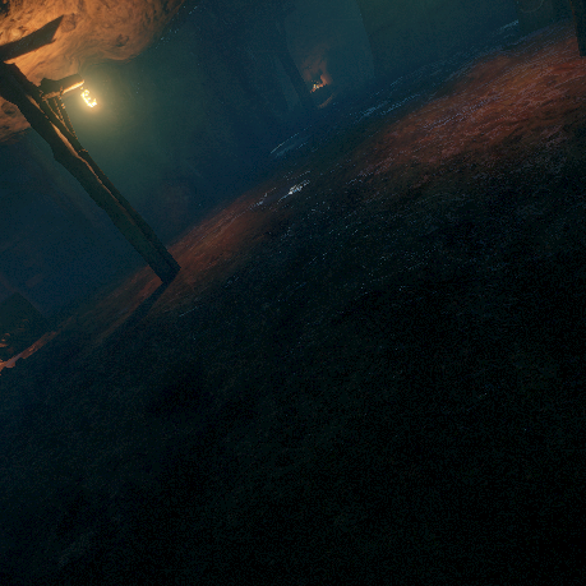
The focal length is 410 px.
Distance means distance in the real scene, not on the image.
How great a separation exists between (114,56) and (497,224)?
36.4 feet

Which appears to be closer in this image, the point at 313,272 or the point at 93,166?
the point at 313,272

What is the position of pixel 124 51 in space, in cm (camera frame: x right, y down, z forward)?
(-426, -612, 1099)

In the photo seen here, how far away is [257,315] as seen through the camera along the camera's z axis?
5.33 metres

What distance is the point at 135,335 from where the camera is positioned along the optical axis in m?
7.04

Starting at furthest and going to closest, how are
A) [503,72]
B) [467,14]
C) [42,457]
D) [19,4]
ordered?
[467,14] > [503,72] > [19,4] > [42,457]

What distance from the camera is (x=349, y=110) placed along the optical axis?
15048 mm

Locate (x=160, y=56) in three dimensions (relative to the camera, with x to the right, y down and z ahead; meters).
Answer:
(-4.39, -7.86, 14.32)

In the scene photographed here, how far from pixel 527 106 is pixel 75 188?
14.3 metres

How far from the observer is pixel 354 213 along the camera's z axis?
6.43 m

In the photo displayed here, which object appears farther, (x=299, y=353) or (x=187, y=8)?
(x=187, y=8)

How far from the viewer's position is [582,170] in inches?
160

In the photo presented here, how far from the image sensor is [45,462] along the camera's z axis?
5.06 meters

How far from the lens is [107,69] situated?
1274 centimetres

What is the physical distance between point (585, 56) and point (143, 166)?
13271mm

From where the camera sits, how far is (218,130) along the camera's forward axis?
17.1 meters

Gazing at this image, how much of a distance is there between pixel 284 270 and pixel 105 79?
1031 cm

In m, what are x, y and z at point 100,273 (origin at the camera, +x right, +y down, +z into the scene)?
(-6.77, -0.64, 14.88)

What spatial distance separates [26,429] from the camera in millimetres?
6025

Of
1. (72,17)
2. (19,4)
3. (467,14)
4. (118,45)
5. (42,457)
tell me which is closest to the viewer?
(42,457)

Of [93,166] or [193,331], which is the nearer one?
[193,331]

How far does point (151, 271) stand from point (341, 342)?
8206 mm

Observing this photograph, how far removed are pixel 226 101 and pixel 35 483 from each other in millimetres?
15930
